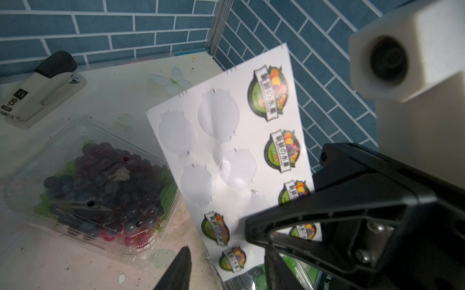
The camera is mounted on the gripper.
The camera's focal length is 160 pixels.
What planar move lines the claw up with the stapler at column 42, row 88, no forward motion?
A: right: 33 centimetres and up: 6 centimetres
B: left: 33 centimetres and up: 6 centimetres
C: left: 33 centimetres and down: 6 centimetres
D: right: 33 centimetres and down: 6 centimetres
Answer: B
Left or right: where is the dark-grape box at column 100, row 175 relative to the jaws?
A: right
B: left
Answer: B
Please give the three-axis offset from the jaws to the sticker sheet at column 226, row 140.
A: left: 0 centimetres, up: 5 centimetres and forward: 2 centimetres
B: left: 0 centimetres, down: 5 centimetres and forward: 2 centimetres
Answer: A
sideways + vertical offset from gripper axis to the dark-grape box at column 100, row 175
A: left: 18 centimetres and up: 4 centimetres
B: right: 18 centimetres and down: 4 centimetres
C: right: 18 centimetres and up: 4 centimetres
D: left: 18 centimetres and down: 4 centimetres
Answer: D
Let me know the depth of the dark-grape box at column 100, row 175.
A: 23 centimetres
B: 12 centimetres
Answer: A
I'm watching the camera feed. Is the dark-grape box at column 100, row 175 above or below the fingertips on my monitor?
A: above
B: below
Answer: A
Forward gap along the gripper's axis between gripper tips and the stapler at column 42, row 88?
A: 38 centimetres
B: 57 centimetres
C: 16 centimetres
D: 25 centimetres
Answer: D
